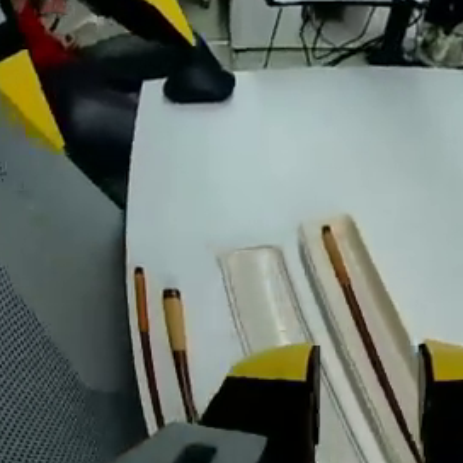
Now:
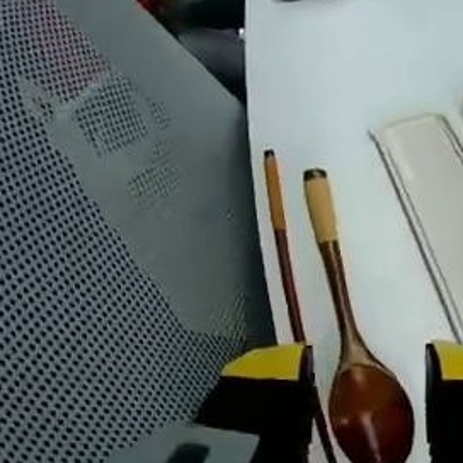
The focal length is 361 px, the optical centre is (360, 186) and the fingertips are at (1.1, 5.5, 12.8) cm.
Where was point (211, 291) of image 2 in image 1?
[102, 362]
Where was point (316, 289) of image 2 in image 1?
[171, 389]
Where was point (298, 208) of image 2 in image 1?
[159, 320]
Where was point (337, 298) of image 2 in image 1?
[185, 399]
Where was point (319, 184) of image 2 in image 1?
[174, 303]
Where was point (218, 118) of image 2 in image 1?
[101, 229]
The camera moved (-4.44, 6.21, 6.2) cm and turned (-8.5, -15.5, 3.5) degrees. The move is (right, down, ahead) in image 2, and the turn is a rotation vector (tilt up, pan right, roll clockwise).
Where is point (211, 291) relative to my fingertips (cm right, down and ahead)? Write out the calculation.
In image 1: (102, 362)
Lens distortion: too large to triangulate
Depth by eye ≈ 18.3 cm
Right of the camera ≈ -8.3 cm
Down from the camera ≈ 5.9 cm
Offset = (right, down, depth) − fingertips = (-8.3, 5.9, 18.3) − (1.1, 5.5, 12.8) = (-9.4, 0.4, 5.5) cm
Between the fingers? no
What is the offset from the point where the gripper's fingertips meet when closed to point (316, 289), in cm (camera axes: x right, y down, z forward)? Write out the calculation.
In image 1: (171, 389)
Lens distortion: too large to triangulate
Depth by eye ≈ 19.9 cm
Right of the camera ≈ -2.5 cm
Down from the camera ≈ 5.9 cm
Offset = (right, down, depth) − fingertips = (-2.5, 5.9, 19.9) − (1.1, 5.5, 12.8) = (-3.6, 0.4, 7.1) cm
Between the fingers? no
